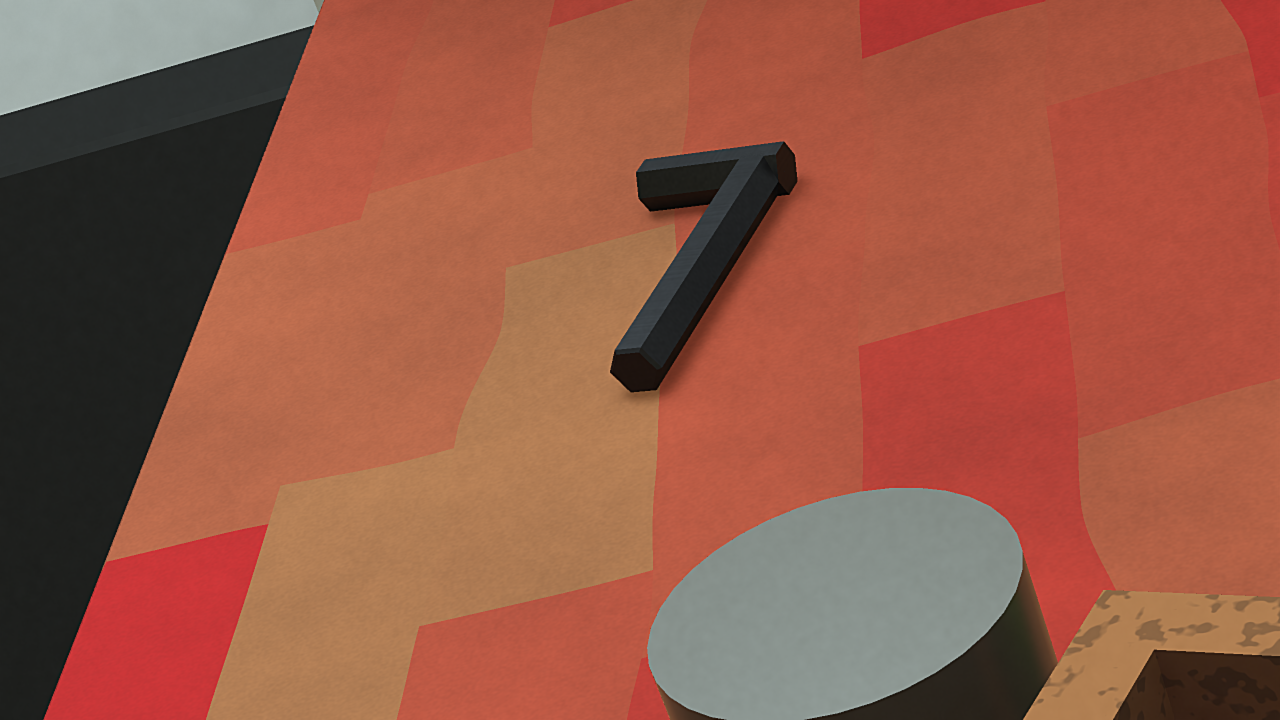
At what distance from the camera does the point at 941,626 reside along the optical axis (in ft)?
0.95

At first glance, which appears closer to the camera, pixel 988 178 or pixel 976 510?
pixel 976 510

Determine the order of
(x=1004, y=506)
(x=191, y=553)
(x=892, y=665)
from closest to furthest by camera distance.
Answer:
(x=892, y=665), (x=1004, y=506), (x=191, y=553)

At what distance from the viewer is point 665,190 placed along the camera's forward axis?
0.56m

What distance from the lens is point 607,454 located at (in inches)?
19.30

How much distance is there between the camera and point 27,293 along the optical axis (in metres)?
1.56

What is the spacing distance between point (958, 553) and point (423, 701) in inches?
6.34

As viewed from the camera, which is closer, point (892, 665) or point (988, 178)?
point (892, 665)

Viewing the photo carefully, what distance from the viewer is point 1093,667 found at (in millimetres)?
270

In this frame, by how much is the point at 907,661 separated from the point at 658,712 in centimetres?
14.0

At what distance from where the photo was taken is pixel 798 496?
460mm

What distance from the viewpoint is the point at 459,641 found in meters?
0.46

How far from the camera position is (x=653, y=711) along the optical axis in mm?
424

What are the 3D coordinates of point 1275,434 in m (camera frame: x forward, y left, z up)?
(0.433, -0.089, -0.010)

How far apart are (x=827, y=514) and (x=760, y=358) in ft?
0.62

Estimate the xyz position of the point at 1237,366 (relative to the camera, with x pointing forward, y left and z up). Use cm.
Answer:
(45.2, -8.7, -0.1)

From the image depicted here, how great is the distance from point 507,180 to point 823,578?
30.2 cm

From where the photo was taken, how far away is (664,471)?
18.89 inches

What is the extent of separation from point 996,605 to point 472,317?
269 millimetres

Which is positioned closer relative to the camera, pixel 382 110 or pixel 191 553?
pixel 191 553

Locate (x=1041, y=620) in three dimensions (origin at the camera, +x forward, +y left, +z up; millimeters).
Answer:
(298, -38, -25)

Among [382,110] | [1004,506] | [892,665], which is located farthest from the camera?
[382,110]
